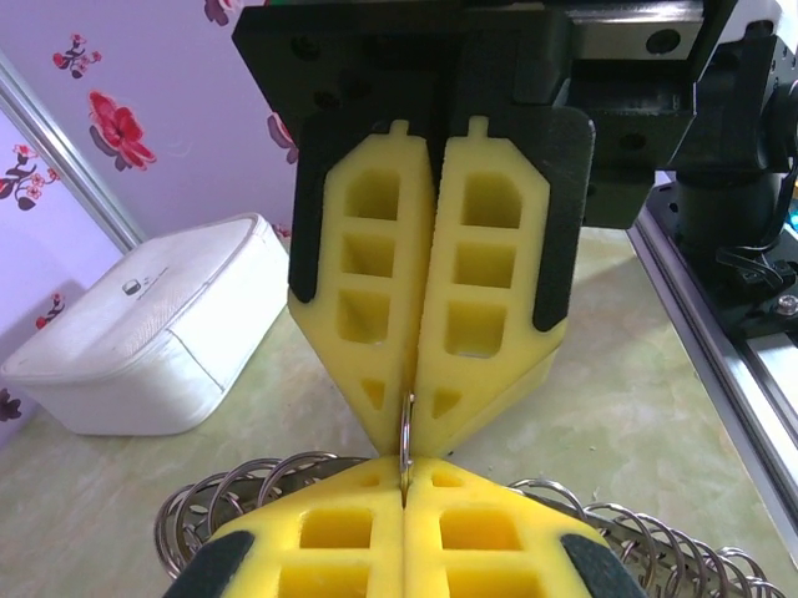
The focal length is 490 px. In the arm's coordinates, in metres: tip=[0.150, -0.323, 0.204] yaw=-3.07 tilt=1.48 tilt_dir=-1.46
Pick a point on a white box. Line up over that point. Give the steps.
White box: at (145, 355)
Going straight down, the gripper lands at: (404, 451)
Offset right in the picture ~ -0.277 m
Offset up in the picture ~ 0.242 m
Picture right, in the arm's axes = (cos(yaw), sin(yaw)) = (cos(-3.07), sin(-3.07)) = (-0.997, -0.072)
Picture up, in the arm's axes = (-sin(yaw), cos(yaw)) = (0.072, -0.997)
Move = offset right * picture right + offset up * picture up = -0.277 * (-0.997, -0.072) + 0.242 * (0.072, -0.997) = (0.294, -0.221) m
Target = tip + move = (0.150, -0.323) + (0.294, -0.221) = (0.444, -0.544) m
Distance to move = sqrt(0.294**2 + (-0.221)**2) = 0.368 m
Lined up to begin with (within 0.02 m)? 0.368 >= 0.02, so no
